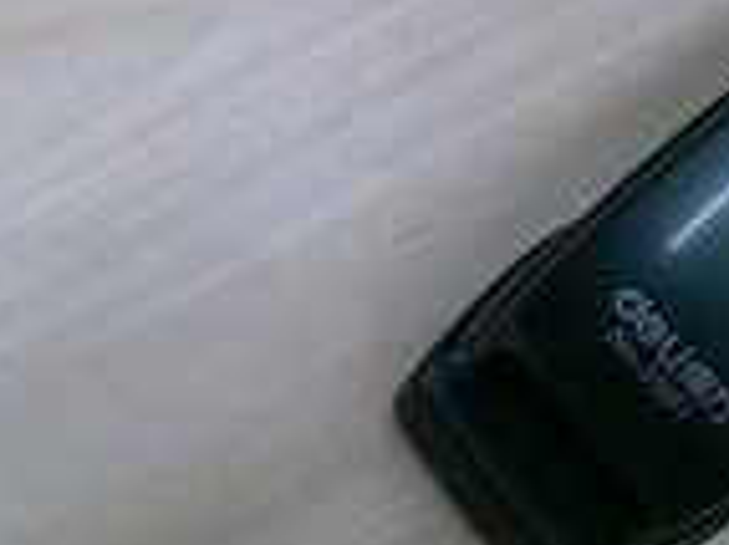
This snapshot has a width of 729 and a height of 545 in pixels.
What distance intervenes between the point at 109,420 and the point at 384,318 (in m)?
0.050

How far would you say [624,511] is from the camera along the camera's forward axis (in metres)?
0.165

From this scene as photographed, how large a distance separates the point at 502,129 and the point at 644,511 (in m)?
0.082

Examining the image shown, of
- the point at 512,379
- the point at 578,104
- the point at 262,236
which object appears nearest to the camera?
the point at 512,379

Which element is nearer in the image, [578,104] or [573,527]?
[573,527]

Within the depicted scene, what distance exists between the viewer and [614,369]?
156 millimetres

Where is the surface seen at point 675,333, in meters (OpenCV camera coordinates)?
(0.042, 0.008, 0.156)

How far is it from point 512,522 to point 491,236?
2.14 inches

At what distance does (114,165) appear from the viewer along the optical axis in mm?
198

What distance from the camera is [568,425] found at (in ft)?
0.546

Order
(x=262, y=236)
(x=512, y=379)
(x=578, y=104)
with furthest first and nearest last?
(x=578, y=104), (x=262, y=236), (x=512, y=379)

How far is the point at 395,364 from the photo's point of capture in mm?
193

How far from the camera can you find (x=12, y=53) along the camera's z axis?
0.203 m

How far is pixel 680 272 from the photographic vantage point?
0.158 meters

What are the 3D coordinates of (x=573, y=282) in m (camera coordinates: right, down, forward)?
(0.029, 0.001, 0.159)

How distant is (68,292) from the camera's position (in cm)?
18.8

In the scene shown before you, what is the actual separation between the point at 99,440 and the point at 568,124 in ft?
0.350

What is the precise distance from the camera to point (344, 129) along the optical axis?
20.8 cm

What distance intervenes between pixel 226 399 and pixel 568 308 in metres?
0.060

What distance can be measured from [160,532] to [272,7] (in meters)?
0.103

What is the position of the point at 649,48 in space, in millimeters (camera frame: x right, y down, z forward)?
(58, -46, 227)

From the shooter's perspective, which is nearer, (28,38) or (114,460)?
(114,460)

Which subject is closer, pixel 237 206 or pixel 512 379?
pixel 512 379
